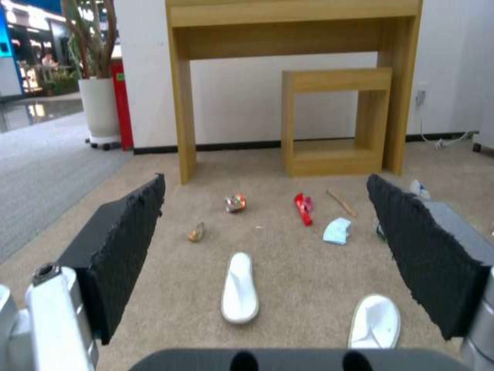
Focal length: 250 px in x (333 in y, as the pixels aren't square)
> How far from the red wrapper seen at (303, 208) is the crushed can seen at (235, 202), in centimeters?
33cm
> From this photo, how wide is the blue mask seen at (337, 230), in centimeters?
9cm
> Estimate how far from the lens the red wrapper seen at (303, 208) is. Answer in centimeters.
116cm
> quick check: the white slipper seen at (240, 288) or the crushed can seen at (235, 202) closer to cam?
The white slipper
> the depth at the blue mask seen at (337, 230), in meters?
0.99m
